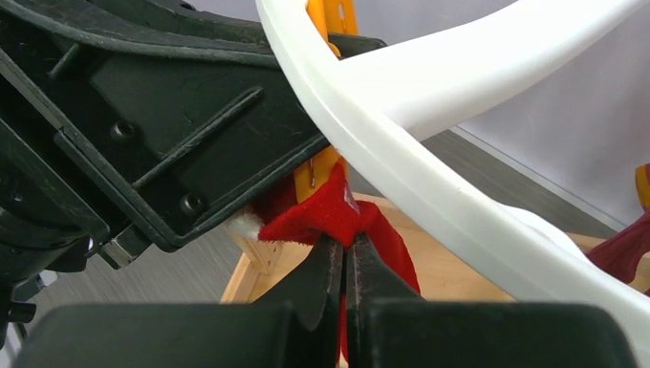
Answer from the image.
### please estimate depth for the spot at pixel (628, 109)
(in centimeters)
Approx. 47.2 cm.

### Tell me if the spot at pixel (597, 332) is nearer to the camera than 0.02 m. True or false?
False.

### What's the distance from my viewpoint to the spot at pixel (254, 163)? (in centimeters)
Approx. 12.6 cm.

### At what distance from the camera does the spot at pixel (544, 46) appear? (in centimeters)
Approx. 10.4 cm.

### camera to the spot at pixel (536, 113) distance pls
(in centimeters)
Approx. 57.8 cm.

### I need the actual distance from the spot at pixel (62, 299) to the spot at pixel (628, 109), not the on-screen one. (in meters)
Approx. 0.831 m.

